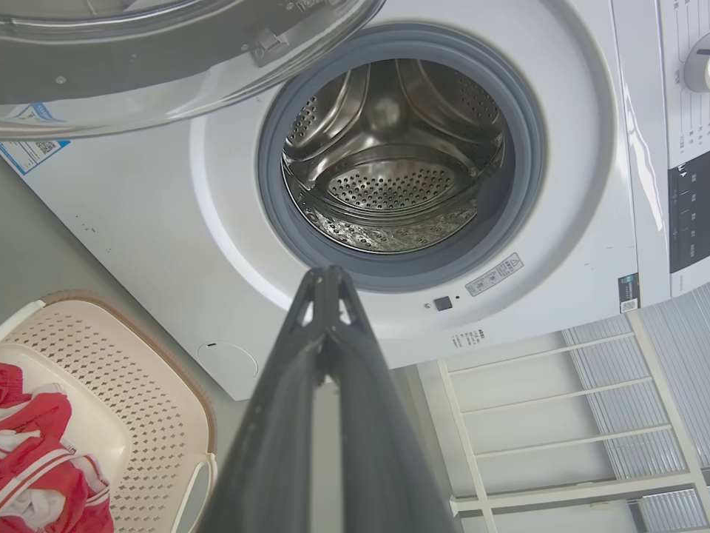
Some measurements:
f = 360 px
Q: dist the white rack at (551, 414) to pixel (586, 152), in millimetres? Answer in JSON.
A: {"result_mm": 2002}
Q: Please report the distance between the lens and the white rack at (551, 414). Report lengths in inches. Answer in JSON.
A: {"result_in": 78.8}
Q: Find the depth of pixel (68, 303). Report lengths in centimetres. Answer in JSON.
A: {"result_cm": 37.4}
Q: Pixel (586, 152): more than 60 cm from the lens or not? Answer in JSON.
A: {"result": false}
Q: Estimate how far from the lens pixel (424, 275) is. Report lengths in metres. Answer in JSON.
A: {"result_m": 0.532}
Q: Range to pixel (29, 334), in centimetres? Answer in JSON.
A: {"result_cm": 40.4}
